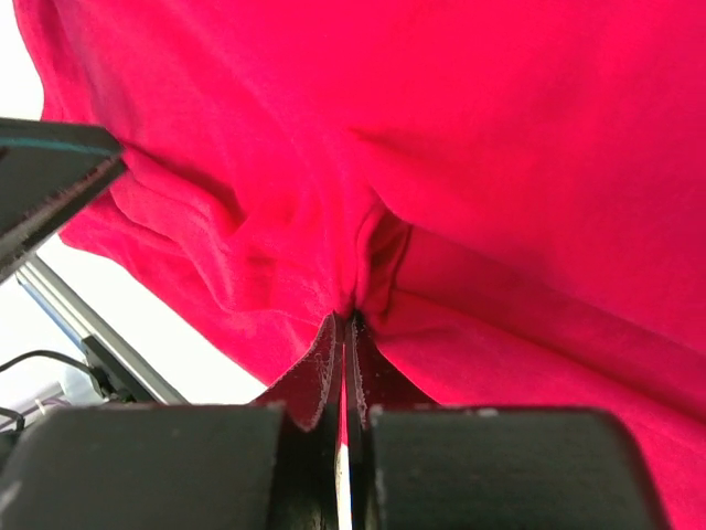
Operator: What's the camera's distance to the spot at [453, 177]? Answer in m.
Robot: about 0.103 metres
Operator: Guess how far the spot at [149, 256] is from the lens. Answer in m.
Robot: about 0.234 metres
Operator: How far is the spot at [96, 89] from the spot at [543, 394]? Answer in m.
Robot: about 0.221 metres
Operator: Which has more distance from the camera: the spot at [96, 89] or the spot at [414, 94]?
Robot: the spot at [96, 89]
Operator: How far away does the spot at [543, 394] sit from the point where this was shot? Answer in m.
Robot: about 0.116 metres
